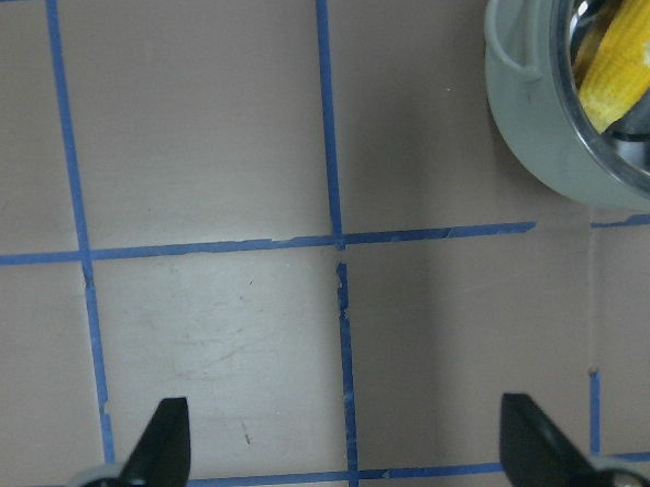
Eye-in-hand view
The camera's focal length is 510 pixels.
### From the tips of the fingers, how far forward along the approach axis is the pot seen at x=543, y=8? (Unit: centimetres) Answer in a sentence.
The remaining forward travel before the fingers are even with the pot seen at x=543, y=8 is 19.1 centimetres.

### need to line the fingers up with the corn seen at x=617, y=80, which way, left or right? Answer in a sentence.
Measured against the claw, the corn seen at x=617, y=80 lies right.

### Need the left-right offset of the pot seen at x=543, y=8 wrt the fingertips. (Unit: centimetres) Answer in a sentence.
To line the gripper up with the pot seen at x=543, y=8, it needs to move 14.3 centimetres to the right.

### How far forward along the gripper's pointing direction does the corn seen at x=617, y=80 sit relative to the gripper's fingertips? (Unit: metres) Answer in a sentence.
Only counting the approach direction, the corn seen at x=617, y=80 is forward of the fingertip plane by 0.234 metres.

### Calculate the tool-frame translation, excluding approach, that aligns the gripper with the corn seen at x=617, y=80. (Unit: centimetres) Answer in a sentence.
Aligning the claw with the corn seen at x=617, y=80 in the gripper's own frame takes 21.9 centimetres to the right and 13.9 centimetres up.

